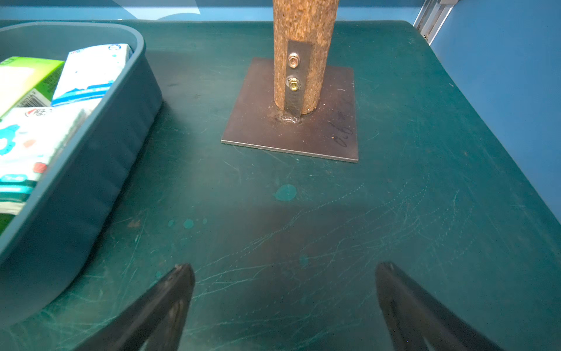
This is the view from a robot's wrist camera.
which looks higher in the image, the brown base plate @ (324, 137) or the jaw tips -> The brown base plate @ (324, 137)
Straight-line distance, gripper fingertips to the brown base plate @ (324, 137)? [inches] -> Approximately 6.1 inches
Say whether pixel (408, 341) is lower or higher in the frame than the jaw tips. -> Lower
